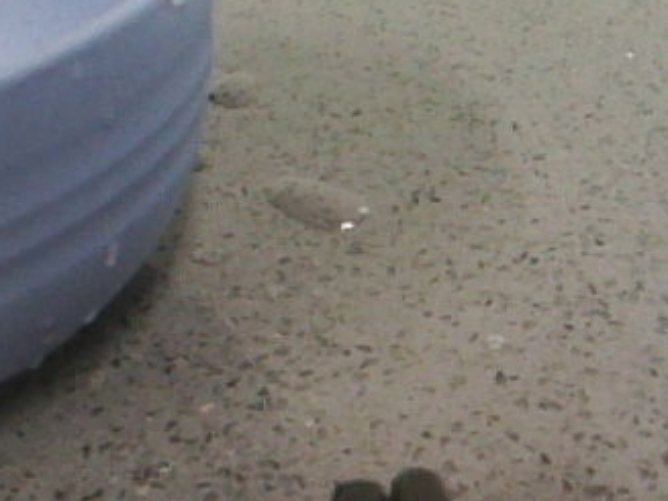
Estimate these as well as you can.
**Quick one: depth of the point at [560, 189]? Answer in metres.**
It's about 0.231 metres away.

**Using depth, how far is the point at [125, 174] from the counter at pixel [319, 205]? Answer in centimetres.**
Roughly 8.0 centimetres.

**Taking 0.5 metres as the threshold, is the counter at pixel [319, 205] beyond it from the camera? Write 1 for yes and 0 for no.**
0

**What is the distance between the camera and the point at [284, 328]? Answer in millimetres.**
It's roughly 198 millimetres from the lens.

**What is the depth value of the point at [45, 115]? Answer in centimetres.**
Maybe 13.8 centimetres.

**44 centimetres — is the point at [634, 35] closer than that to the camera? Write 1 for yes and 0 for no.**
1

